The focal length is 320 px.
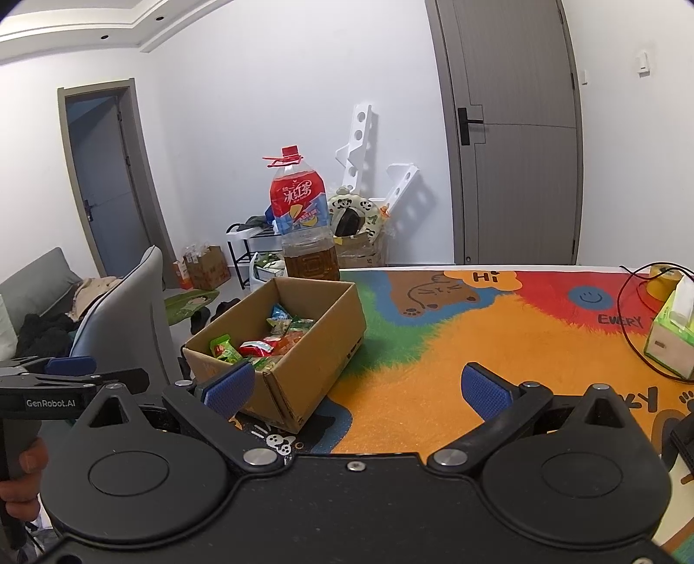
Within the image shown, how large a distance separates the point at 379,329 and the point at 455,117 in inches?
65.89

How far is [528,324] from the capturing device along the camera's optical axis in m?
0.461

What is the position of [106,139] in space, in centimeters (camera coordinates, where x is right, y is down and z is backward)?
(-226.5, -133.3, -206.0)

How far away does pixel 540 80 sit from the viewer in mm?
1397

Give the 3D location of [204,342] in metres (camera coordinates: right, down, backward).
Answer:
(-0.201, 0.075, -0.395)

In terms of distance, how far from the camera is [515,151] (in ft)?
5.467

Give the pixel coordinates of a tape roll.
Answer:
(663,282)

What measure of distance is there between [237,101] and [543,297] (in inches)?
91.66

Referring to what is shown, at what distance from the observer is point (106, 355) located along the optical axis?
448mm

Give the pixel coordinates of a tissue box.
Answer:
(669, 336)

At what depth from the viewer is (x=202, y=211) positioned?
252.5 cm

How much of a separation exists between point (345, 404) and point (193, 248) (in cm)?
267.4

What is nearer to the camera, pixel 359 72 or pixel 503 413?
pixel 503 413

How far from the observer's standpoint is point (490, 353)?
421mm

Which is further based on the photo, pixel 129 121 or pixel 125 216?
pixel 125 216

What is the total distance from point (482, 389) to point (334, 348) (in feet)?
0.989

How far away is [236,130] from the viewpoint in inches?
82.25

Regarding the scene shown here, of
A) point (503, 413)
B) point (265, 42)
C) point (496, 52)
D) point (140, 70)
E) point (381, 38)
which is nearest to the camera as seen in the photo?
point (503, 413)

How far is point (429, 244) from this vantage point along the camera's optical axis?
212.0 cm
